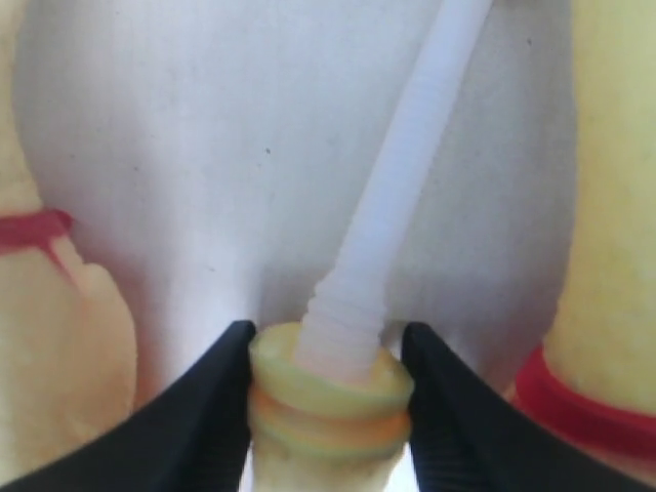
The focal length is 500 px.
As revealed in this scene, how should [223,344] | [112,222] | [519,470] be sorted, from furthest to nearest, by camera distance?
[112,222] → [223,344] → [519,470]

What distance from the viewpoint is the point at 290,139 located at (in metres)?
0.118

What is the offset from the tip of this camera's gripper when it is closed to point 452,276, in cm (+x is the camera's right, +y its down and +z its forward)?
(2.8, -1.9, 0.2)

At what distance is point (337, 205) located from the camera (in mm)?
119

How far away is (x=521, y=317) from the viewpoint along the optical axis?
119 millimetres

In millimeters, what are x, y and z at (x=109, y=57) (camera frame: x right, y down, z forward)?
(-52, -40, 122)

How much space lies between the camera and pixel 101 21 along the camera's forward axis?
0.122 m

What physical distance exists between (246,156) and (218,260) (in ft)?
0.088

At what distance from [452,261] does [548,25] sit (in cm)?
5.6

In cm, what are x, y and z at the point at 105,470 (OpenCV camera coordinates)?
(-2.7, 3.0, 6.1)

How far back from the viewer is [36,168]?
5.02 inches

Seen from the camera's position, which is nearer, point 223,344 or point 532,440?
point 532,440

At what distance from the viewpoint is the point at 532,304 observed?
11.9 cm

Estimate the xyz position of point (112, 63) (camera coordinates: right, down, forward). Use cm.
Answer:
(-5.2, -3.8, 12.2)

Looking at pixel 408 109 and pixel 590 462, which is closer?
pixel 590 462

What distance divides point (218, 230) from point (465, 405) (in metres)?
0.070

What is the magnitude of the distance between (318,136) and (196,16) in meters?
0.040

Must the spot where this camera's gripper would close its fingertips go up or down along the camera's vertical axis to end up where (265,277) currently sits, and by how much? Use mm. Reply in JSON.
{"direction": "up", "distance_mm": 19}

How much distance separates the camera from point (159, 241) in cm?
12.6

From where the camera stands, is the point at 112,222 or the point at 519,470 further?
the point at 112,222

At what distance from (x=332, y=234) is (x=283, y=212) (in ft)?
0.042

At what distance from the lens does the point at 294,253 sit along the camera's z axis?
4.78 inches

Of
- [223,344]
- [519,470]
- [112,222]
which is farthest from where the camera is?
[112,222]

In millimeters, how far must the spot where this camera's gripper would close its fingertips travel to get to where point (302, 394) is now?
30

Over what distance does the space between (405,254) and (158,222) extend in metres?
0.061

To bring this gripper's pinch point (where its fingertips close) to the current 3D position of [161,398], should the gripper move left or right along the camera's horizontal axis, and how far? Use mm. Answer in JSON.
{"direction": "left", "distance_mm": 28}

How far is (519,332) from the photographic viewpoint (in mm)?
119
